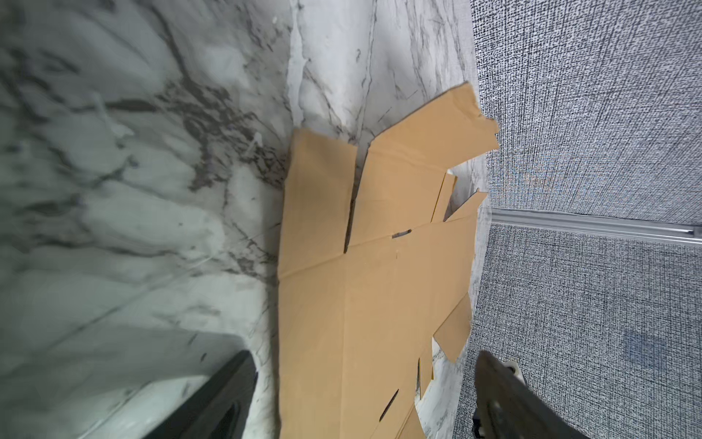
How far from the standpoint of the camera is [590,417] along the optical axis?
1.867 ft

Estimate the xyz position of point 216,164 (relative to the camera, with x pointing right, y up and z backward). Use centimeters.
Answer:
(-4.7, 1.9, -7.9)

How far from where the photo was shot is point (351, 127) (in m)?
0.135

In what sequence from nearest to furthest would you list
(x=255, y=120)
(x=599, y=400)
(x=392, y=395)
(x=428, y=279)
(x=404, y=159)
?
(x=255, y=120)
(x=404, y=159)
(x=392, y=395)
(x=428, y=279)
(x=599, y=400)

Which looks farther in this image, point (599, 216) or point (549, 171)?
point (599, 216)

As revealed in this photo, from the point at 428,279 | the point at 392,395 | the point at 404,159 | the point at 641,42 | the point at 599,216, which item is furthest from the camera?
the point at 599,216

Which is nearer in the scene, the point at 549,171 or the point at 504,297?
the point at 549,171

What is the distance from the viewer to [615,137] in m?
0.453

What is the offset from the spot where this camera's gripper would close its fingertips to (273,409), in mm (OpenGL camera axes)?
(-39, -27, -17)

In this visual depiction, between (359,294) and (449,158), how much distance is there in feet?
0.446

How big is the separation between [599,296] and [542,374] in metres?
0.241

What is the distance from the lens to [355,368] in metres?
0.164

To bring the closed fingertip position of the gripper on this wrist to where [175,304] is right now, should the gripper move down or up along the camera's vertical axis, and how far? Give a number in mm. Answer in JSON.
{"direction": "up", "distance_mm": 29}

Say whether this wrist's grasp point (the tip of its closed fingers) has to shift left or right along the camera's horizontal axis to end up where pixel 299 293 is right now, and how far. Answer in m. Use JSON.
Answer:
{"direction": "left", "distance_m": 0.027}

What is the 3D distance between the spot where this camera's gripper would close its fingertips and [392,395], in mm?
166

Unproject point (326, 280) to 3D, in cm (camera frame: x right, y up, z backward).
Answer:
(-1.8, -2.6, -12.6)

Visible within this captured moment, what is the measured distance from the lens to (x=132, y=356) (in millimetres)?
67

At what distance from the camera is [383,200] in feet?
0.533

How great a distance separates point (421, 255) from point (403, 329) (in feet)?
0.223

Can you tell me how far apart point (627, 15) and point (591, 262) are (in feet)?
1.895

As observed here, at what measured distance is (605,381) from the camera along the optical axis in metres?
0.579

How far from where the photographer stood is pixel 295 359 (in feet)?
0.376

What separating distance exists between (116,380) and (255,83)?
92 mm

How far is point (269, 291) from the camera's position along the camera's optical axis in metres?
0.102

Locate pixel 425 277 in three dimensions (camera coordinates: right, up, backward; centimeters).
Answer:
(7.1, -5.3, -26.8)

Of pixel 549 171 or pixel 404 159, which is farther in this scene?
pixel 549 171

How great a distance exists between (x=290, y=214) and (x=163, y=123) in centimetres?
4.7
